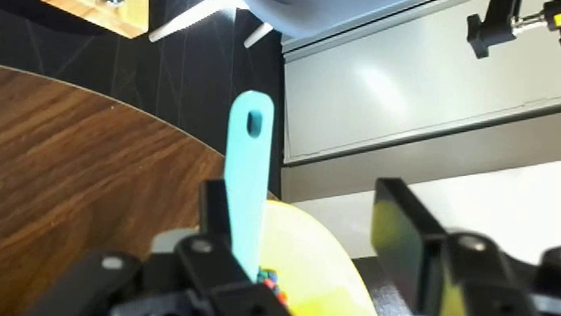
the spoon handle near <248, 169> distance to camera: 215 mm
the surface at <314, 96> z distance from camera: 2366 mm
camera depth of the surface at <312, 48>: 2428 mm
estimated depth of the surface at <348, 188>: 2201 mm
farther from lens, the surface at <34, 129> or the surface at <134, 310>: The surface at <34, 129>
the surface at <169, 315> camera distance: 117 mm
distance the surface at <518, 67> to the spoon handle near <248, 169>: 1937 mm
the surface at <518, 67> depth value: 1977 mm
